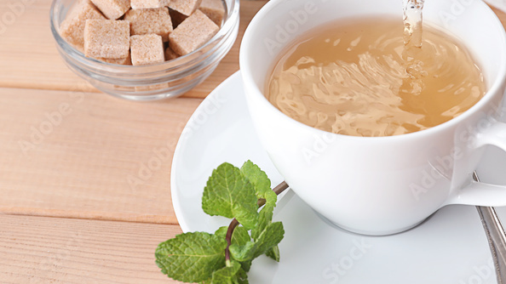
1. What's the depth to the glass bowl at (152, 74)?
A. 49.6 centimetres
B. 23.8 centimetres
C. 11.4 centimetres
A
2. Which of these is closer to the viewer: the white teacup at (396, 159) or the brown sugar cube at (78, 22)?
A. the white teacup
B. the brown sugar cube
A
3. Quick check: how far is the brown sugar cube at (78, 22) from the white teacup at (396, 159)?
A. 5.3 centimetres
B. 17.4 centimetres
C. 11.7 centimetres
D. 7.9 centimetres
B
